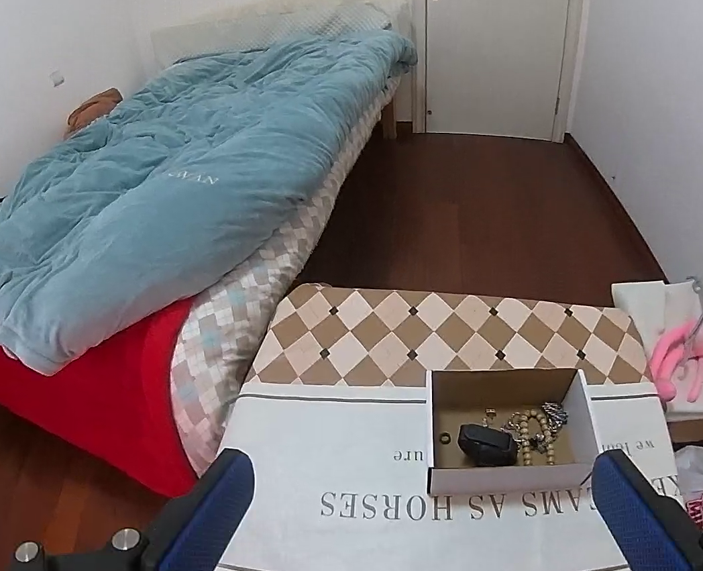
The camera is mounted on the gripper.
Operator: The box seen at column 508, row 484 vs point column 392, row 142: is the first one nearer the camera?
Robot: yes
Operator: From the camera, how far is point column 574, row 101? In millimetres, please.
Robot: 2040 millimetres
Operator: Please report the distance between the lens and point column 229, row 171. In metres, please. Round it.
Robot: 0.70 metres
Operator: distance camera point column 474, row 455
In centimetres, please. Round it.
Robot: 41 centimetres
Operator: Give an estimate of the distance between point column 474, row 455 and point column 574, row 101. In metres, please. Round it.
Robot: 2.40 metres
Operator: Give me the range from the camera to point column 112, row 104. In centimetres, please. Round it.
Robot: 168 centimetres
